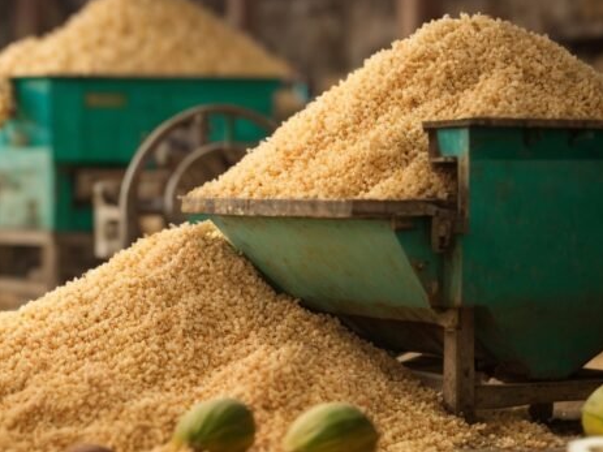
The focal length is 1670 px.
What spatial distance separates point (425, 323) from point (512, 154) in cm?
92

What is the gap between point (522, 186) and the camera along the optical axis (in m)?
6.83

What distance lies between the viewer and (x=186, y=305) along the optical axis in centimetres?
716

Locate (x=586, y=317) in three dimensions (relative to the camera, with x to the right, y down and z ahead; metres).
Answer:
(1.21, 0.39, 7.13)

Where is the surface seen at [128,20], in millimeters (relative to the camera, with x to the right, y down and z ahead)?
(-1321, -1570, 12669)

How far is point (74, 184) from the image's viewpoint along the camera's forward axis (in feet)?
41.7

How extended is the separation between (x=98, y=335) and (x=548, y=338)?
191 cm

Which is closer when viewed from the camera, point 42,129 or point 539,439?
point 539,439

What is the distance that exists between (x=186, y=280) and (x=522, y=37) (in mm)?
1825

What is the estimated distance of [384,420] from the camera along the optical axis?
6.69 m

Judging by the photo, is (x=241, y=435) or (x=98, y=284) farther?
(x=98, y=284)

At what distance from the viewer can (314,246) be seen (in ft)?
23.1

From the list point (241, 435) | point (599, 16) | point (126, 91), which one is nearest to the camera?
point (241, 435)

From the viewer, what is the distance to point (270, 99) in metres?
12.7

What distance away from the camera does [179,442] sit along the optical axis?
6.08 meters

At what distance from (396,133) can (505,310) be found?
0.86m

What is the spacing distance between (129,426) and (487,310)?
5.21 ft

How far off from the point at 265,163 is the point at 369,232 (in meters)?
0.85

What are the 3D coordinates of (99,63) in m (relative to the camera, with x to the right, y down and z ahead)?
(-1.50, -1.21, 12.36)

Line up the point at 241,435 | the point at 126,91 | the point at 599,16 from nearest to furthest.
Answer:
1. the point at 241,435
2. the point at 126,91
3. the point at 599,16

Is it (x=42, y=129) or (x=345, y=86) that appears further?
(x=42, y=129)

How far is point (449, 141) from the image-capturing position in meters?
6.82

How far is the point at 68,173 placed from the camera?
41.6ft
